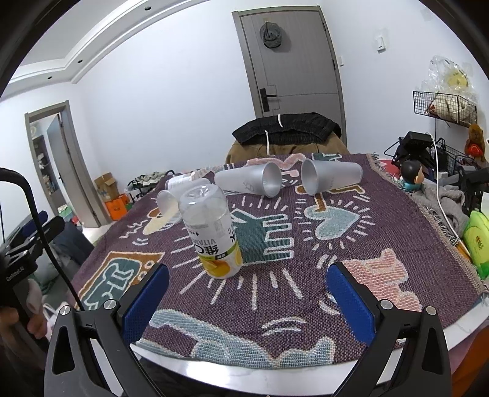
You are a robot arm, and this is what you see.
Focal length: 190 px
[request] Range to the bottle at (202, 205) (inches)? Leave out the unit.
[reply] 8.5
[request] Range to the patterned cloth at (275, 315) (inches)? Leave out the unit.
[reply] 8.0
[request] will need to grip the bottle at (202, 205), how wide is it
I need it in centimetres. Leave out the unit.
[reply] 5.6
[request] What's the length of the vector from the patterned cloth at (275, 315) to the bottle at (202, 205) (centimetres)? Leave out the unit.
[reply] 15.9
